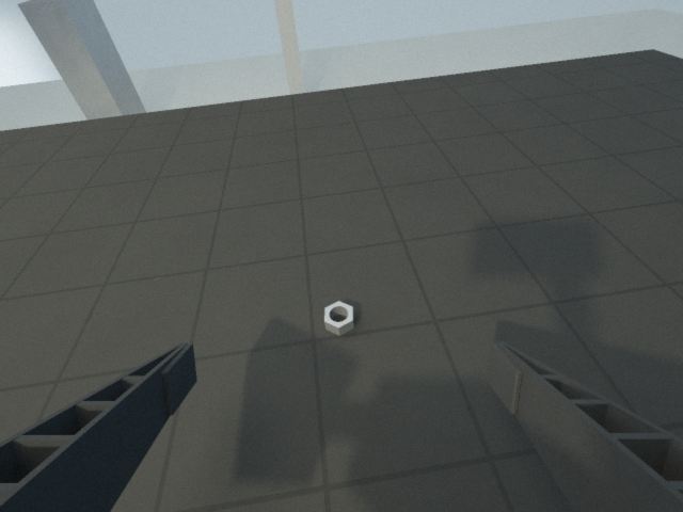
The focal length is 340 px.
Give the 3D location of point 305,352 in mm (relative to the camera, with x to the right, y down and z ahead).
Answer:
(-16, 43, 148)

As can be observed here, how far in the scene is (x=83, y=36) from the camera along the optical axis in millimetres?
1812

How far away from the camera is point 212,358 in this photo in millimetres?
150

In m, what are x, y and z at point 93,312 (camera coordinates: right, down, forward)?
(-0.128, 0.029, 0.174)

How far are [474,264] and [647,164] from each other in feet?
0.54

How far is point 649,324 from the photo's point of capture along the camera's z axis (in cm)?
14.6

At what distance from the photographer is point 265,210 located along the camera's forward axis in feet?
0.74

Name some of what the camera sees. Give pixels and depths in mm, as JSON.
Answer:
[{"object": "nut", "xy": [335, 312], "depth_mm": 159}]

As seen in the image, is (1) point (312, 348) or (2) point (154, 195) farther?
(2) point (154, 195)

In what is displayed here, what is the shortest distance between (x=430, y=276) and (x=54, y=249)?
0.23 metres

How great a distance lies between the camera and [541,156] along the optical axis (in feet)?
0.82

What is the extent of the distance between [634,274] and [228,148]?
0.965 ft

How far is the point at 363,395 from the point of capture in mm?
133

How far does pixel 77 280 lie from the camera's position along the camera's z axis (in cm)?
19.2

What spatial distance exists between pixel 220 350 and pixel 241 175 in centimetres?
15.3

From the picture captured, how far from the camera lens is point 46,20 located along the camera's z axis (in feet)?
5.65

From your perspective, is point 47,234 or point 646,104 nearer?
point 47,234
